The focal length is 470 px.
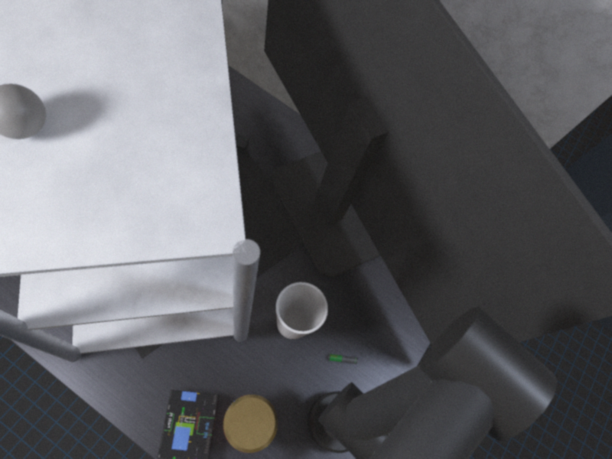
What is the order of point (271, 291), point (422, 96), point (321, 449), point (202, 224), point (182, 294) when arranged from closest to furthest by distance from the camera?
point (202, 224), point (422, 96), point (182, 294), point (321, 449), point (271, 291)

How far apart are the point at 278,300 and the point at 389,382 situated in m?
0.23

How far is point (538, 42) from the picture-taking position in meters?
0.81

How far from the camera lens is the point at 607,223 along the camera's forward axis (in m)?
1.36

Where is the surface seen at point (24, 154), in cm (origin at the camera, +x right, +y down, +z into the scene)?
(-22.8, -6.0, 38.3)

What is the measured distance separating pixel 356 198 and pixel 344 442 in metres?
0.35

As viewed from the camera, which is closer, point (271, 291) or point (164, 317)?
point (164, 317)

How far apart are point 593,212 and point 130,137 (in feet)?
1.23

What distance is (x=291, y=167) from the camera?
0.84 metres

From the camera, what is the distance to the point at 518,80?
887 millimetres

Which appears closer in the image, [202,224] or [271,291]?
[202,224]

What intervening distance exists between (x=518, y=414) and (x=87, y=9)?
0.50 metres

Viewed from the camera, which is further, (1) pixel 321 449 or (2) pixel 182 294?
(1) pixel 321 449

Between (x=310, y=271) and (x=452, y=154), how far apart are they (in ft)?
1.21

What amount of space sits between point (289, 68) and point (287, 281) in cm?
34.9

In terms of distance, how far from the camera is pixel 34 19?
43.4cm

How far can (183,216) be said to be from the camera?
1.253 ft

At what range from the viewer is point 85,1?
45.0 centimetres

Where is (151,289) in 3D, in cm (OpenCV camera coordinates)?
(-17.8, 6.9, 54.4)

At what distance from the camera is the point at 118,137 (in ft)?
1.31

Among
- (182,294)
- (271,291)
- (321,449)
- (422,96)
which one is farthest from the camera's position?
(271,291)

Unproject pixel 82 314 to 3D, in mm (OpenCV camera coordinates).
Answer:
(-248, 94, 523)

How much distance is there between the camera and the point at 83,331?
69.4 cm
